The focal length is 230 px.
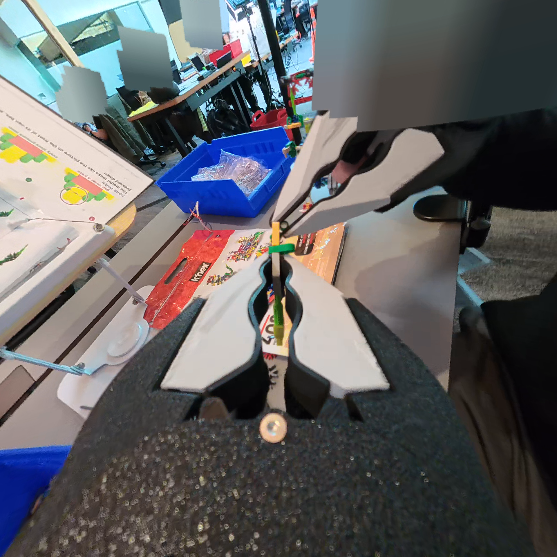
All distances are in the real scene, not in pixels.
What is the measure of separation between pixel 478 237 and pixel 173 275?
1.788ft

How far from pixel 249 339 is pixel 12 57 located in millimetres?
7414

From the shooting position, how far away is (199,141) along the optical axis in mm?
3061

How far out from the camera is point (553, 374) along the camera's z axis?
193 millimetres

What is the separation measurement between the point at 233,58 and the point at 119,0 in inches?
205.64

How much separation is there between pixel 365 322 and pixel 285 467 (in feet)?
0.173

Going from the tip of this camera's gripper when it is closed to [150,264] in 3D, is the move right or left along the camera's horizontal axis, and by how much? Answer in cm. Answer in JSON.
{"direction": "left", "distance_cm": 30.2}

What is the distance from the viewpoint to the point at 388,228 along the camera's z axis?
37.4cm

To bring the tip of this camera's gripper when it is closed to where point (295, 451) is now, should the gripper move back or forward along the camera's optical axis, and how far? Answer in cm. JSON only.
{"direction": "back", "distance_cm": 10.4}

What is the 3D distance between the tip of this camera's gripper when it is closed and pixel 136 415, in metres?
0.112

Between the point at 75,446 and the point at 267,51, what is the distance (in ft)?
11.706

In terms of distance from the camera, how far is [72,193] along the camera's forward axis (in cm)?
31.7

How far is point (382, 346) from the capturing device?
75mm

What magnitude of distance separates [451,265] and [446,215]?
0.089 metres

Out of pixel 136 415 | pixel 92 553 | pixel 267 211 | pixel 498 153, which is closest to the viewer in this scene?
pixel 92 553

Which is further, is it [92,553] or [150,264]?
[150,264]

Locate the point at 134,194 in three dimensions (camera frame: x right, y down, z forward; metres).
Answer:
(-0.213, -0.124, 0.347)

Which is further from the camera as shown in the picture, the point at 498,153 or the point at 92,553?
the point at 498,153

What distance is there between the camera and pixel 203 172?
1.998 ft

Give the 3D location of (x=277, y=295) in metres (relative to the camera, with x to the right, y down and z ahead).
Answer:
(0.000, 0.010, 0.132)

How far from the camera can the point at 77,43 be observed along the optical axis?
4.525 metres

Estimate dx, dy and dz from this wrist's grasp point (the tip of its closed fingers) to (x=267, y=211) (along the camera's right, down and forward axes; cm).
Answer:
(-2.4, -13.3, 36.8)

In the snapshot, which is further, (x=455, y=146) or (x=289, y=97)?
(x=289, y=97)

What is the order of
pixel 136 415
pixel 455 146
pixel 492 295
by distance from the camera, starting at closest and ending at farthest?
pixel 136 415
pixel 455 146
pixel 492 295

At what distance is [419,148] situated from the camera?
12.9cm

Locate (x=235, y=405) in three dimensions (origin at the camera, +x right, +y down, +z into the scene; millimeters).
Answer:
(-13, 39, 72)

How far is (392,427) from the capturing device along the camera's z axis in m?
0.055
